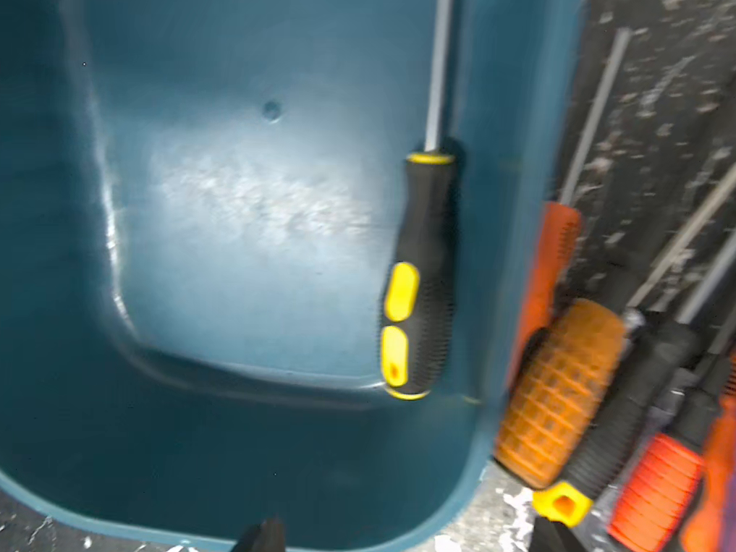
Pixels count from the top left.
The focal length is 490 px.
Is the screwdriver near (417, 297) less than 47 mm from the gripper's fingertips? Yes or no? no
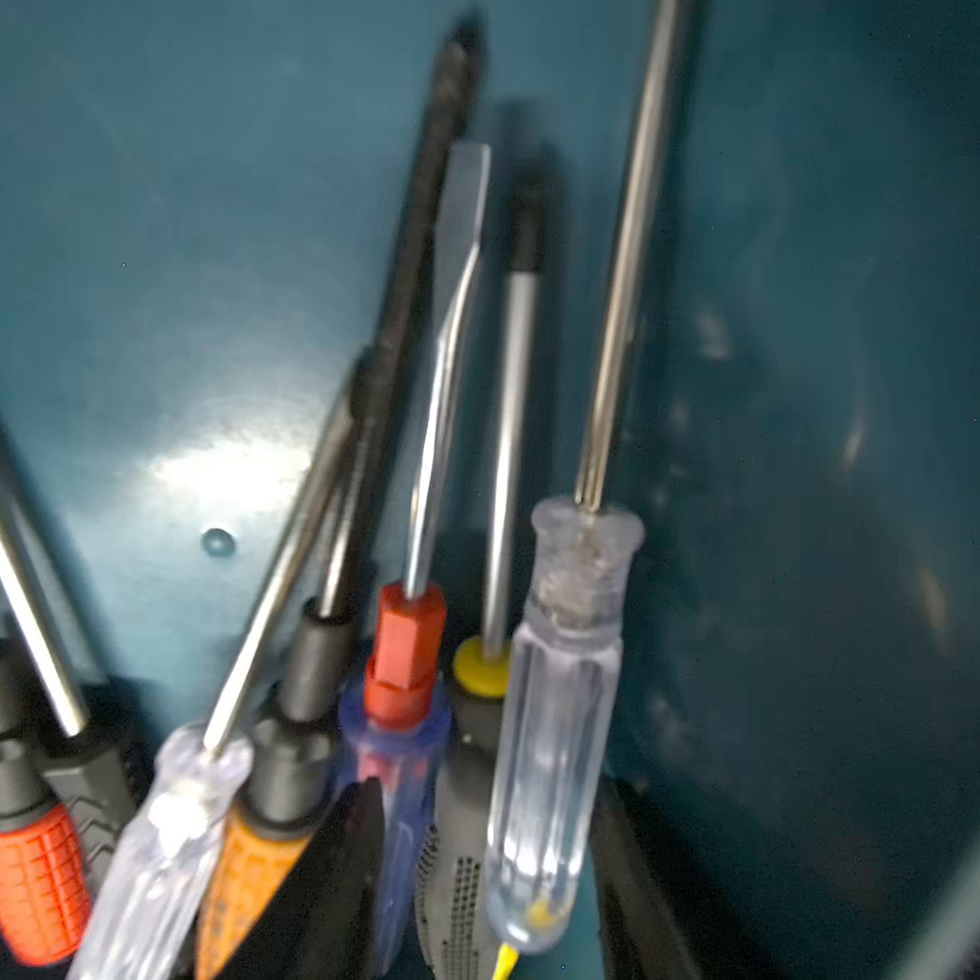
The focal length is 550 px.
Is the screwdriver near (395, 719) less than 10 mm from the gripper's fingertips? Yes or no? no
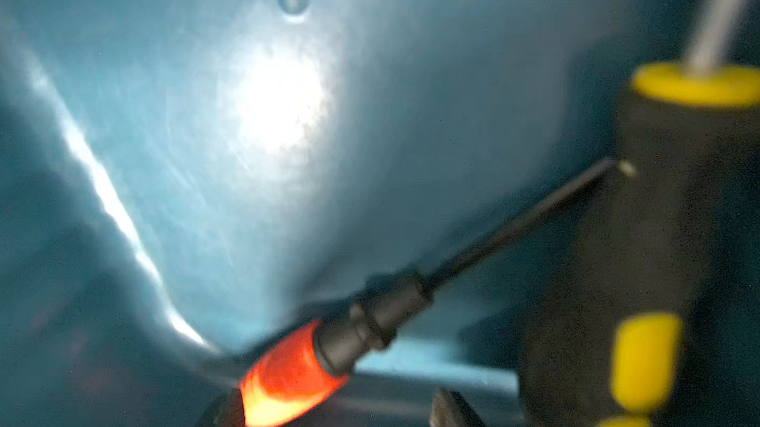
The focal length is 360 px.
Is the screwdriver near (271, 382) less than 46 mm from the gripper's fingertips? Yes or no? yes
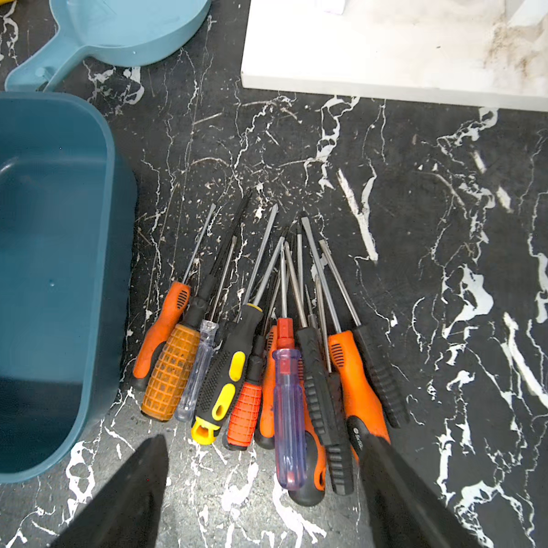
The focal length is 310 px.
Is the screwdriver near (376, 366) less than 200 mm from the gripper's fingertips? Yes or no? yes
